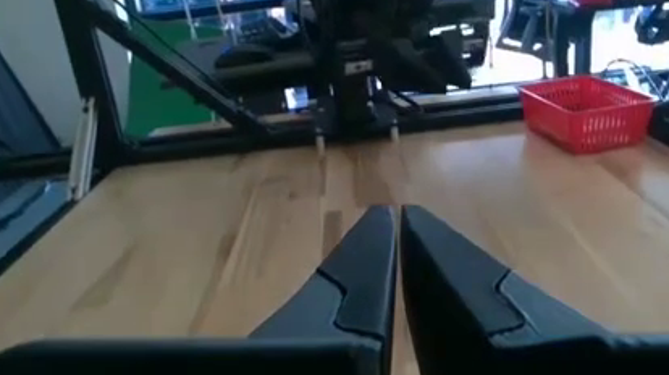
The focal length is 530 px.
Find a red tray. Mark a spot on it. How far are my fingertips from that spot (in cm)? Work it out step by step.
Where the fingertips would meet: pixel (404, 224), depth ≈ 10.9 cm
Red tray: pixel (592, 115), depth ≈ 59.9 cm
Forward = object depth − fingertip depth = 59.9 − 10.9 = 49.0 cm
Right of the fingertips ≈ 26.3 cm
Down from the fingertips ≈ -4.1 cm
Straight-line distance = √(forward² + right² + down²) = √(49.0² + 26.3² + (-4.1)²) = 55.8 cm
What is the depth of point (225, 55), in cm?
104.8
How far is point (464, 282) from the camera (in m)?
0.071
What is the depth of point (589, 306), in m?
0.367
